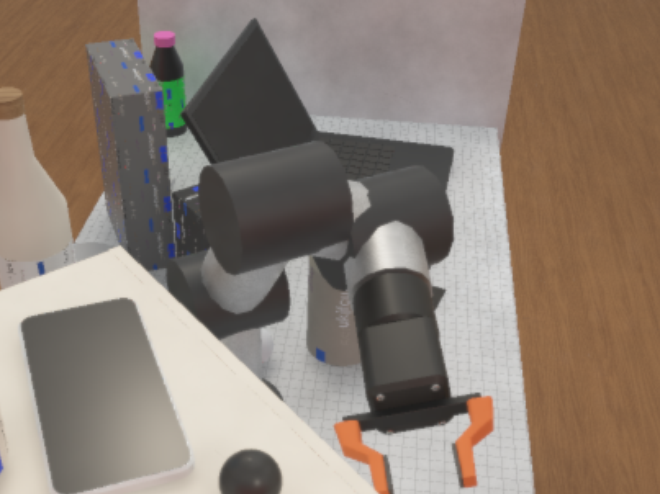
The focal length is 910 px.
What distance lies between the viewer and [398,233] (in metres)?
0.646

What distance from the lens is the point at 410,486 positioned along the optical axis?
82.9 centimetres

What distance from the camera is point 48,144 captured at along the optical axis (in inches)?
107.71

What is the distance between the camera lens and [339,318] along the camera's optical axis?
918 millimetres

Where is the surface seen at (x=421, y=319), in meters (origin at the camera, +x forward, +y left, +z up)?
(0.588, -0.058, -0.047)

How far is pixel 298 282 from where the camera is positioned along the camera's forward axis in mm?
1083

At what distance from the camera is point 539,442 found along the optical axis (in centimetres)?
179.8

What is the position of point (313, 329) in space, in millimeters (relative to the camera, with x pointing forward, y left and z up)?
(945, 17, -86)

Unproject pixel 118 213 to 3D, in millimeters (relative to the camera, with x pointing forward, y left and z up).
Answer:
(1075, 251, 40)

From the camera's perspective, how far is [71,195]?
2.499m

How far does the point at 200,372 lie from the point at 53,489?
11.7 cm

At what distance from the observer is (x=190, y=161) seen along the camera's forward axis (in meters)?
1.317

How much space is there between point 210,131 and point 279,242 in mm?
512

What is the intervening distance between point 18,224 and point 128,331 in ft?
1.072

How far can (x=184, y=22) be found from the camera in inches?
54.47
